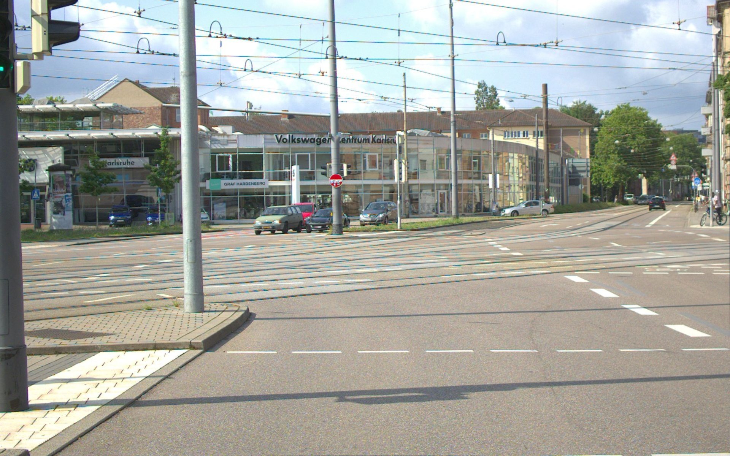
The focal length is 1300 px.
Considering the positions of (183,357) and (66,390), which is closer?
(66,390)

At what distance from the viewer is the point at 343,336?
15344 millimetres

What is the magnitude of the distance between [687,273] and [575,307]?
7.83 metres

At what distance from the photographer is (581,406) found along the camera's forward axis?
32.8 ft

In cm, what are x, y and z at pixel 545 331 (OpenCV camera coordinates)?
(227, 134, 1617)

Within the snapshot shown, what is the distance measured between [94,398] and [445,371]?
3.42 metres

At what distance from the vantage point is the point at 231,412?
974 centimetres

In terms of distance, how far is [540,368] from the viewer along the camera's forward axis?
1247 centimetres

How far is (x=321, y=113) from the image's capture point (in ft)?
192

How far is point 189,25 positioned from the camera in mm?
16795

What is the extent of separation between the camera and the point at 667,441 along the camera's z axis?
852 cm

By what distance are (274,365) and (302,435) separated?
3.85 m

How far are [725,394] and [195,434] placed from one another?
4.62 meters

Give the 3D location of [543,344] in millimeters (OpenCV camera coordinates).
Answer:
(2052, 1359, 14768)

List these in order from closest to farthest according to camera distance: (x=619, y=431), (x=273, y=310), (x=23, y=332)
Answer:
(x=619, y=431) < (x=23, y=332) < (x=273, y=310)

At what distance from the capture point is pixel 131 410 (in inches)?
381

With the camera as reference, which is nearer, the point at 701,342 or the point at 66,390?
the point at 66,390

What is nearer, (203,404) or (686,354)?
(203,404)

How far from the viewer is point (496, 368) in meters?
12.4

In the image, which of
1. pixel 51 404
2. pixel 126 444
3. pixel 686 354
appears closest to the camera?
pixel 126 444

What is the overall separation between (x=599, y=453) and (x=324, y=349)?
6.17m

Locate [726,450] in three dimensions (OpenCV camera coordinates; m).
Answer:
(2.31, 1.43, 8.26)

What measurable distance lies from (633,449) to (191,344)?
622cm
